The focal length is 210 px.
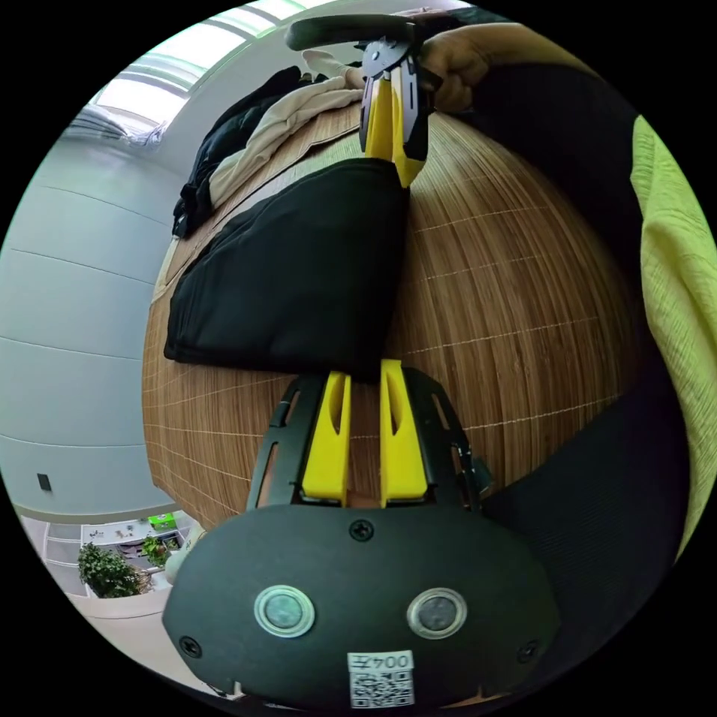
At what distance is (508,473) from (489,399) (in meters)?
0.067

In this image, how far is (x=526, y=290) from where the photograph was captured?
0.460 feet

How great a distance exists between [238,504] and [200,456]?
146 millimetres

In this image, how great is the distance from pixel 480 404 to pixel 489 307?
80 mm

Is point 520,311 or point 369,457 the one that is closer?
point 520,311

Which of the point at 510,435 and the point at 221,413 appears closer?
the point at 510,435

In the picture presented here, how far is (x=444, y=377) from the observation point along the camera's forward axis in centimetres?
16.6

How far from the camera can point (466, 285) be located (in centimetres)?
16.4

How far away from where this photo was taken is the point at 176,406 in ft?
1.383

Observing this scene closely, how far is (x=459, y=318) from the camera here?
6.48 inches

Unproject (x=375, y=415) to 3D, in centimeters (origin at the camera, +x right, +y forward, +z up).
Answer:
(1.5, 18.7, -5.1)

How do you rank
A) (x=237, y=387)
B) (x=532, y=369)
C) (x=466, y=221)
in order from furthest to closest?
(x=237, y=387), (x=466, y=221), (x=532, y=369)

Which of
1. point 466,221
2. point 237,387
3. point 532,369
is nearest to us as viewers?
point 532,369

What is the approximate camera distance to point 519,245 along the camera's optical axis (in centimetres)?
14.3

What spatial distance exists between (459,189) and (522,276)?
4.71 inches

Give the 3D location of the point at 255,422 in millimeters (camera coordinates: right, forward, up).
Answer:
(-137, 254, -83)

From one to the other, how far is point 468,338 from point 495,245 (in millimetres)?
94

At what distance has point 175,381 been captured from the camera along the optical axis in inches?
17.13

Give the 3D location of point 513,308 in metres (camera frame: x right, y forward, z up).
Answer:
(0.128, 0.145, 0.043)

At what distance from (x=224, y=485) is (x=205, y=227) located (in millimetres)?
727

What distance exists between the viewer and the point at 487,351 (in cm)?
15.3

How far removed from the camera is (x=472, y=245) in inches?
6.43

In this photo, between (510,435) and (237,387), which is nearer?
(510,435)
